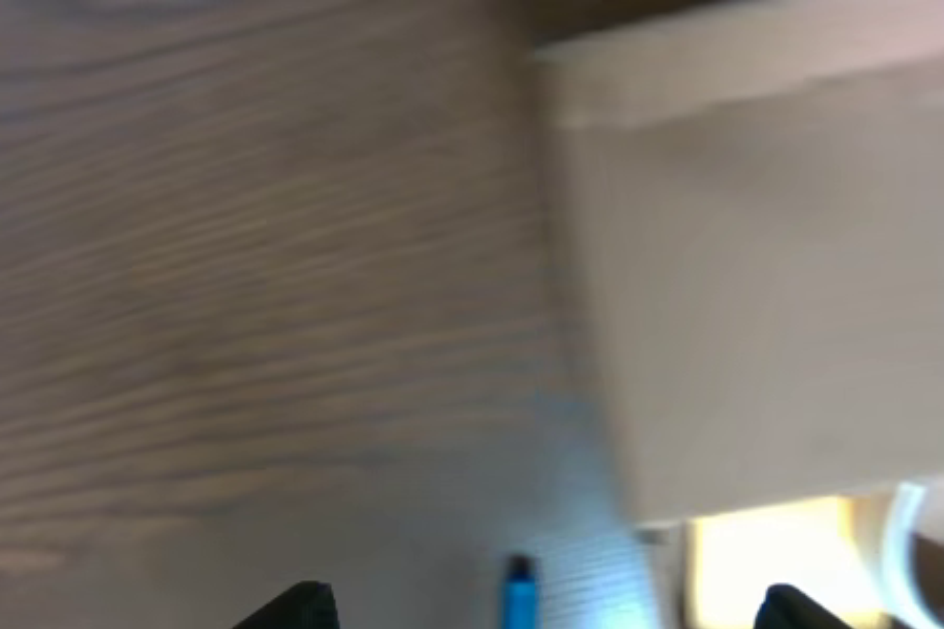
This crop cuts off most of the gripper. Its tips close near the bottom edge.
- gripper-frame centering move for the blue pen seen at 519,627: left: 0.009 metres, down: 0.163 metres
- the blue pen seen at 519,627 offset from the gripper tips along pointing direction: 0.155 metres
